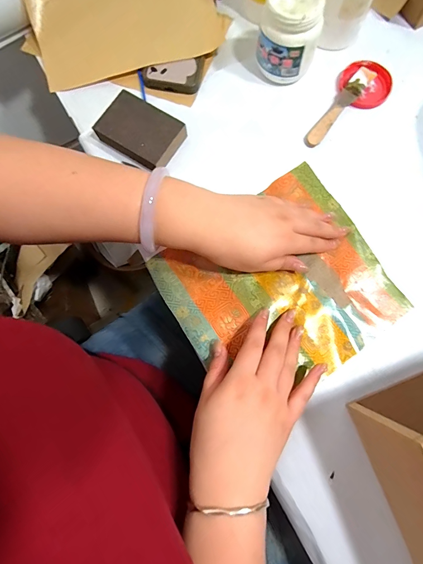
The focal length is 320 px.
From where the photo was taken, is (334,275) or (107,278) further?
(107,278)

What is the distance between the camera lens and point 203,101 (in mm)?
425

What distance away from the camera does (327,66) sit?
16.72 inches

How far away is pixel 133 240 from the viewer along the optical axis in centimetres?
31.8

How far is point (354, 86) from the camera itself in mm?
401

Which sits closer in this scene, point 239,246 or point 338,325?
point 239,246

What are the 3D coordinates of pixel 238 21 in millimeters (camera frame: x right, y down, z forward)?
(41, -393, 452)

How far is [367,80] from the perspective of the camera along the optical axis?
39.9 cm

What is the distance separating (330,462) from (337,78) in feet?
1.604

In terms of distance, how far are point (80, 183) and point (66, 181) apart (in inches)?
0.44

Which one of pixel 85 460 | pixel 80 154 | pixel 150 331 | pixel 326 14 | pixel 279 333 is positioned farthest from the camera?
pixel 150 331

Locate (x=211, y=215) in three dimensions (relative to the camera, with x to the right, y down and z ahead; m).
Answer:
(0.001, -0.064, 0.296)

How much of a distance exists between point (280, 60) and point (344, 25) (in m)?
0.111

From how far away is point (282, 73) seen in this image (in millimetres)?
399

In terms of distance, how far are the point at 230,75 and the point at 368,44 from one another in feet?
0.696

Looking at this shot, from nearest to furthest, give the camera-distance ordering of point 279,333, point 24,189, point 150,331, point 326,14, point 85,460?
point 85,460 → point 24,189 → point 279,333 → point 326,14 → point 150,331

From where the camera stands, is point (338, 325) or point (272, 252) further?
point (338, 325)

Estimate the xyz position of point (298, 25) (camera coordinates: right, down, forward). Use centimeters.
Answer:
(10.1, -29.5, 34.0)

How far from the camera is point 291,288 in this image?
0.371 m

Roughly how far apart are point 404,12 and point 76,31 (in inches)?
18.23

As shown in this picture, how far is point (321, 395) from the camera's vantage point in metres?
0.353

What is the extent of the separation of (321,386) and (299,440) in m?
0.061

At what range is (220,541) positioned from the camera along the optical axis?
0.819 ft
